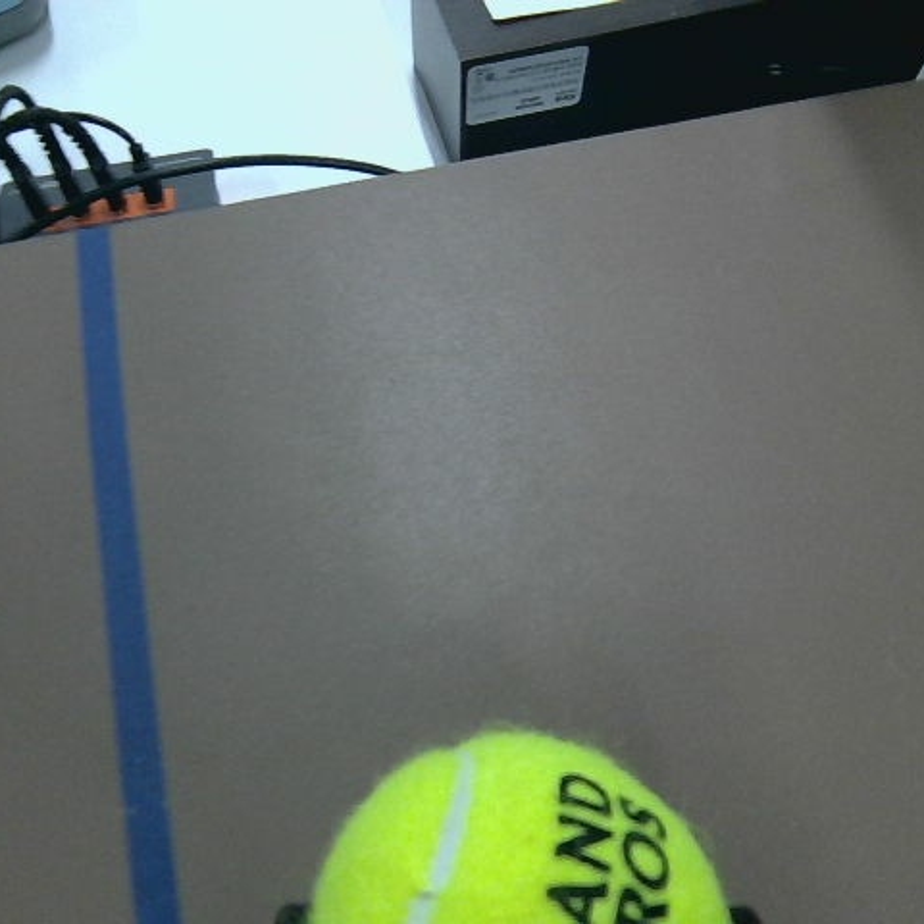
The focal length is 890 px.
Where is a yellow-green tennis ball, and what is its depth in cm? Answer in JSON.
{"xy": [509, 826], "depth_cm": 12.8}
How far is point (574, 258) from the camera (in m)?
0.265
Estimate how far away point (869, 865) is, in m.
0.197
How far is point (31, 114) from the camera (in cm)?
32.1
